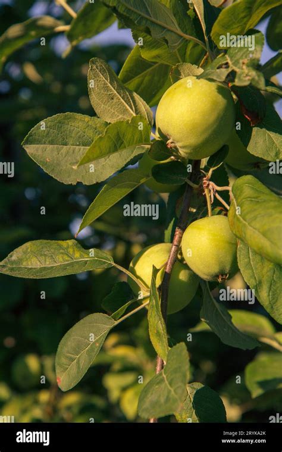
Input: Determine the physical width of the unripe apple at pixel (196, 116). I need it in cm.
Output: 6.0 centimeters
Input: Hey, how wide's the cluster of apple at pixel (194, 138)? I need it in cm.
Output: 8.7 centimeters
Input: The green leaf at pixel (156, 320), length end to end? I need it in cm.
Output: 7.2 centimeters
